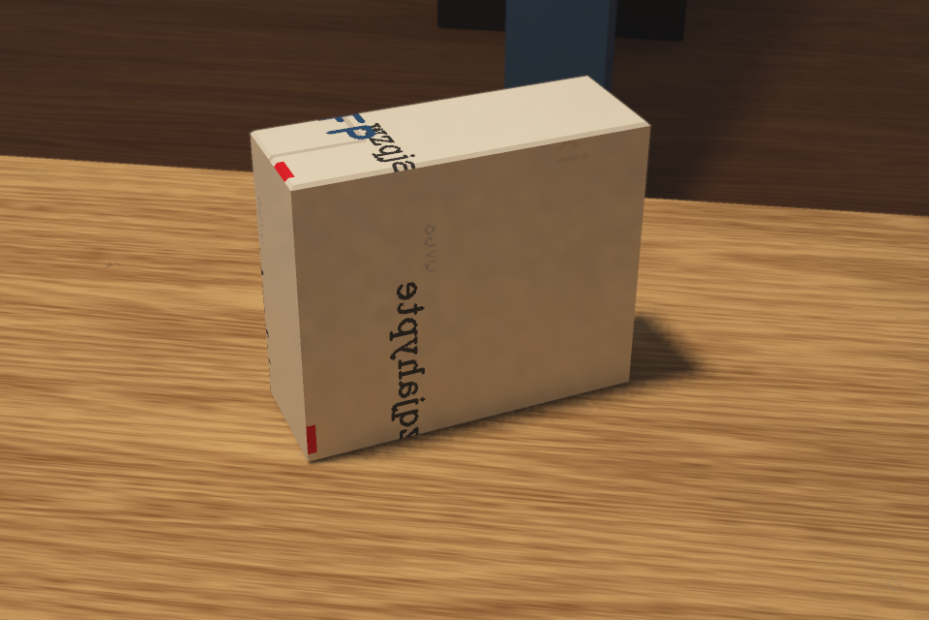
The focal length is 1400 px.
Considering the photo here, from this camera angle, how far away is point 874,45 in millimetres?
2248

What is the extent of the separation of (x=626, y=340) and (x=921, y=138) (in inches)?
68.32

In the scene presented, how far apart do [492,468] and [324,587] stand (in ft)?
0.172

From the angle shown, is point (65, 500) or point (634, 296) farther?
point (634, 296)

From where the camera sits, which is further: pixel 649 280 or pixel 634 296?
pixel 649 280

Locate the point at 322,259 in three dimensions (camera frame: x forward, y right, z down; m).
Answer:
(0.294, -0.030, -0.011)

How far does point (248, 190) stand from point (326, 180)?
0.155m

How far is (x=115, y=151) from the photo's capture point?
74.60 inches

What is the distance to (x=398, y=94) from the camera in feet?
6.777

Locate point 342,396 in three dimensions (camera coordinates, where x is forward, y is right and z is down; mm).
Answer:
(314, -27, 19)

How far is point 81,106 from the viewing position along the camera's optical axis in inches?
79.58

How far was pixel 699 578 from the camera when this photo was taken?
11.39 inches

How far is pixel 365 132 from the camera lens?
0.305 metres

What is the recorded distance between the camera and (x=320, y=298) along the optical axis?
29.9 centimetres

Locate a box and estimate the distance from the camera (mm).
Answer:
(448, 260), 308 mm

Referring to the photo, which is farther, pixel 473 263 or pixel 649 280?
pixel 649 280

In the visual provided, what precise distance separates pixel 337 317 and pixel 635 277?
0.074 metres

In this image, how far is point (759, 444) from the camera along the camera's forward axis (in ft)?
1.077
